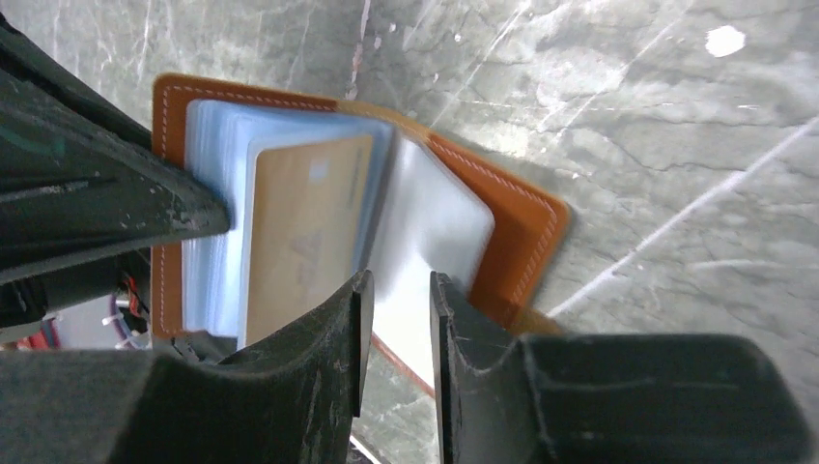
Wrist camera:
### fingertips to the gold card under 0.03 m?
no

